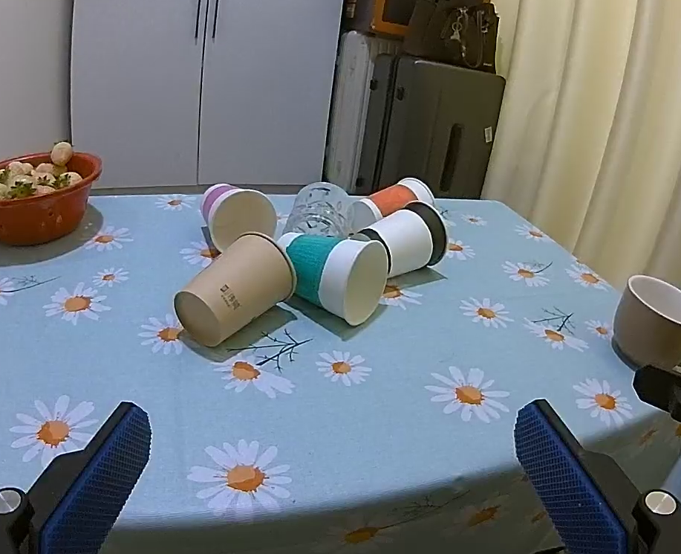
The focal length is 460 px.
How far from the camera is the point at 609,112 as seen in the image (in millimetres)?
997

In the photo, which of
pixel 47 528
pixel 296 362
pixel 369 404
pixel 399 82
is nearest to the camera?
pixel 47 528

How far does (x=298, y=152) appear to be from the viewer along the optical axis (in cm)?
178.6

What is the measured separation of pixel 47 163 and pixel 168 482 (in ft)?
1.52

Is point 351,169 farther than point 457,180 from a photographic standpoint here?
Yes

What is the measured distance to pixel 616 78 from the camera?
3.117ft

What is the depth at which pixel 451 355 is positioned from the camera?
386 millimetres

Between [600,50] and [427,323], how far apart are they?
3.472 ft

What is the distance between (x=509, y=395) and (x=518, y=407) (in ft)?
0.04

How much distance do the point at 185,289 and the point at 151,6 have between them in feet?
4.89

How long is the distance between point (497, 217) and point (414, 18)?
3.065 ft

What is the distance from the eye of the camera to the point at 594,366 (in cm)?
39.1

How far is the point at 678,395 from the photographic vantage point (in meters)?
0.15

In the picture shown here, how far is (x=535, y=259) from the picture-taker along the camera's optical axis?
592mm

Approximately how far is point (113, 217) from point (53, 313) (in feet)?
0.71

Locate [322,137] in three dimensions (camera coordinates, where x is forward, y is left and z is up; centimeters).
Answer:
(178.3, 7.1, 56.0)

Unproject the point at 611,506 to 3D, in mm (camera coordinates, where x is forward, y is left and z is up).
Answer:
(68, -51, -43)

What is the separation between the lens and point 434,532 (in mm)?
298

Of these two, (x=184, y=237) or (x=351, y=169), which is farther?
(x=351, y=169)

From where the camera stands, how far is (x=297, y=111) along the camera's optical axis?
169.8cm

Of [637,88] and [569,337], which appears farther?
[637,88]

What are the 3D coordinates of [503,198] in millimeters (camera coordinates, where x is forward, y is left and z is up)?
(1421, -534, 255)

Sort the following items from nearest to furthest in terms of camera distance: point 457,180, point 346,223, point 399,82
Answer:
point 346,223
point 399,82
point 457,180
